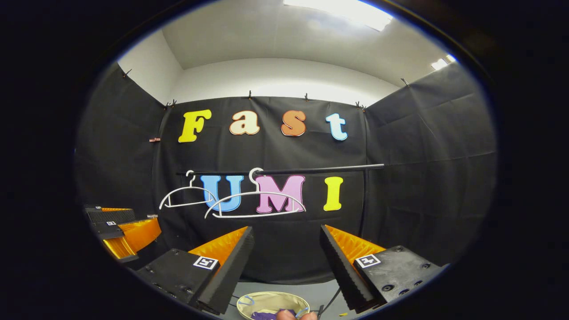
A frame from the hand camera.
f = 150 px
(1) How far back from the lens is the spot at pixel (x=236, y=142) in mm? A rough figure will do. Just the number.
Solution: 1009
(2) camera to the spot at pixel (x=287, y=70) distance pls
Report lengths in mm. A rough figure will do. Just the number.
Solution: 1503
(3) Work out how far the spot at pixel (x=262, y=71) is from the spot at pixel (x=287, y=70). Report lengths in mm. A rough figure will do. Just the number.
Solution: 321
(4) Compute the depth of the spot at pixel (x=363, y=92) in camera coordinates. Report lengths in mm. A rough figure will do. Just the number.
Solution: 1561
(5) What's the distance to the spot at pixel (x=335, y=120) from the camera position in mm? A rough figure will do. Just the number.
Solution: 1160
(6) Between the spot at pixel (x=243, y=139) and the spot at pixel (x=262, y=71), which is nearer the lens?
Solution: spot at pixel (x=243, y=139)
